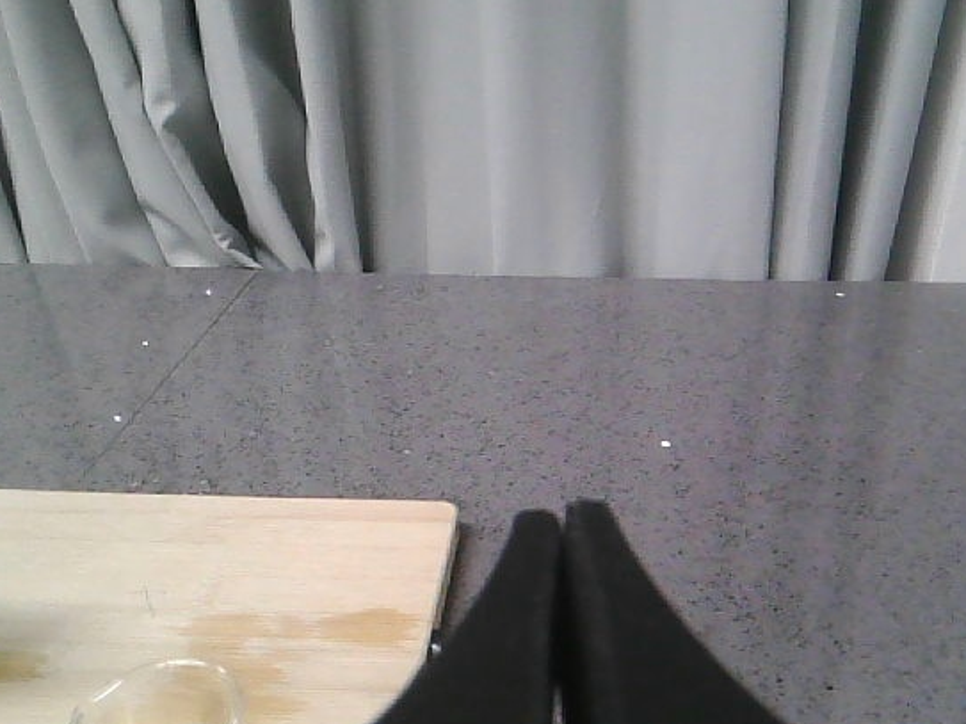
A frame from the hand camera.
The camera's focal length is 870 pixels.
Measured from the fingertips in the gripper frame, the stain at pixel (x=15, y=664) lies nine inches left, seven inches down and seven inches forward.
